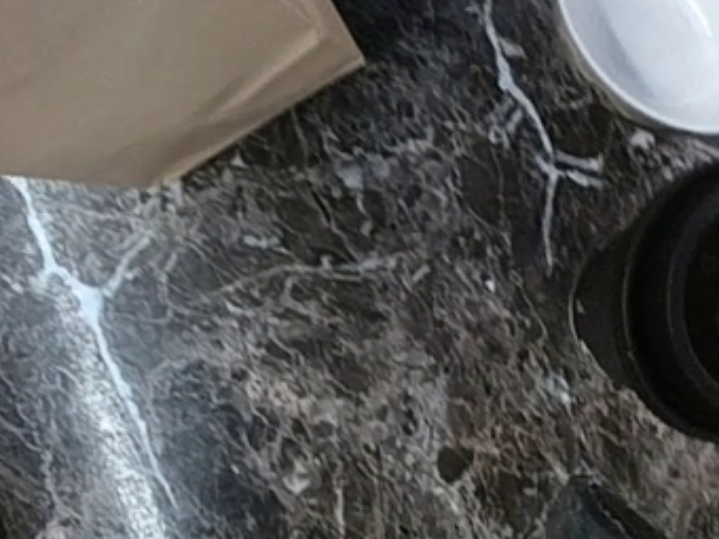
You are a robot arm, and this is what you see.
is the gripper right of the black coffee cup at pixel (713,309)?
no
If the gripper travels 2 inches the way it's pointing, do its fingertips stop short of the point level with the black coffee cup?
yes
